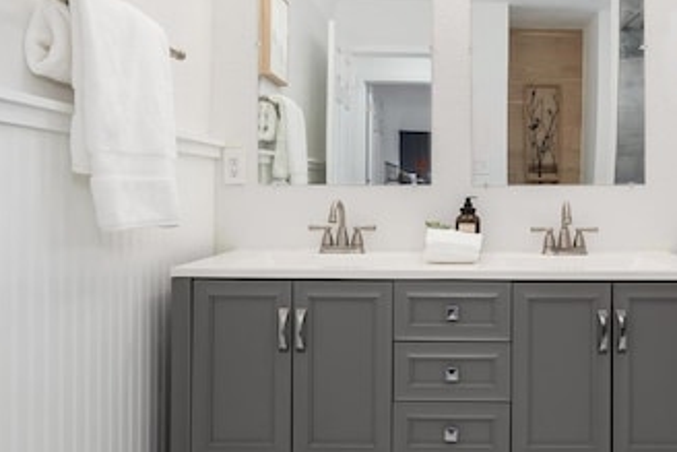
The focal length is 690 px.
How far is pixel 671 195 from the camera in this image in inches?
87.6

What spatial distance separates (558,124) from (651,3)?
53 centimetres

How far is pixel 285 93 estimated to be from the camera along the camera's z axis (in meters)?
2.42

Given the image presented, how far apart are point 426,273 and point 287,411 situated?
0.52 metres

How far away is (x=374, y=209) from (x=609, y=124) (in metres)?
0.85

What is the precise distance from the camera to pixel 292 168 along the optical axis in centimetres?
244

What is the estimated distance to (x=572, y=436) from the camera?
1.79 meters

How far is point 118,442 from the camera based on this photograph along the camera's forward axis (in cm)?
181

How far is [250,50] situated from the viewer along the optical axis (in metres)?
2.46

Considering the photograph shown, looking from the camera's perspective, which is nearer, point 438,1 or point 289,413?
point 289,413

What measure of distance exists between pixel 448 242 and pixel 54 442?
1080mm

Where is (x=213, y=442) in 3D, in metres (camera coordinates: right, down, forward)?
(-0.32, 0.57, 1.92)

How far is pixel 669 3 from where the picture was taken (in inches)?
87.0

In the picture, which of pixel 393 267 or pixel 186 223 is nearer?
pixel 393 267

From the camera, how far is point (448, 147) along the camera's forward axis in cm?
235

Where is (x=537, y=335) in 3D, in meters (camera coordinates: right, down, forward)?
(0.53, 0.29, 1.81)

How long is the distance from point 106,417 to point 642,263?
148 centimetres

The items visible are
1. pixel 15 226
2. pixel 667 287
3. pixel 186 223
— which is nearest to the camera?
pixel 15 226

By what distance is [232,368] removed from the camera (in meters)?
1.92

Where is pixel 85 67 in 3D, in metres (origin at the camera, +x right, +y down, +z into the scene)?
(-0.49, -0.32, 1.46)

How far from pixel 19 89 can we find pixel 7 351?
1.63 ft

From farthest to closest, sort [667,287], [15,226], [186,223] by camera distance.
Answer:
[186,223]
[667,287]
[15,226]

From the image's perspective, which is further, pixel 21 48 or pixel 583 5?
pixel 583 5
